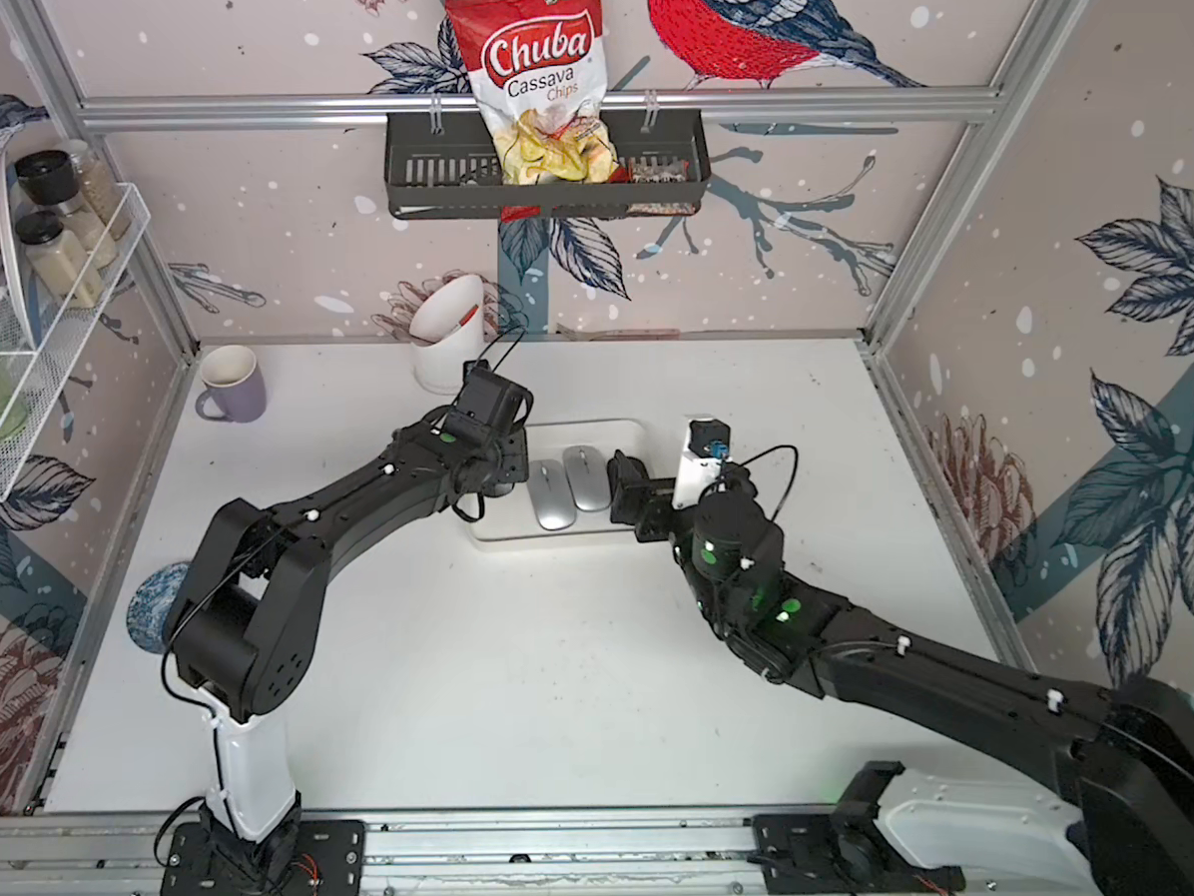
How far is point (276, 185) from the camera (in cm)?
106.4
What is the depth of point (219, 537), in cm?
51.3
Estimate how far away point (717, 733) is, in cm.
82.7
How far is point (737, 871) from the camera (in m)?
0.737
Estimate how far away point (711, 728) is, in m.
0.831
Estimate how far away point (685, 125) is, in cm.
94.3
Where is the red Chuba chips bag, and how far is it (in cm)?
(534, 60), 80.9 cm
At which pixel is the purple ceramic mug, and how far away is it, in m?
(234, 386), 1.036 m
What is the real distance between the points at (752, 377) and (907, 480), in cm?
27.1
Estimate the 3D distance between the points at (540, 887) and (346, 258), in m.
0.884
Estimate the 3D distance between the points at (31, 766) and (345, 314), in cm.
75.1
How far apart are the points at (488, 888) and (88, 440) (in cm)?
75.4
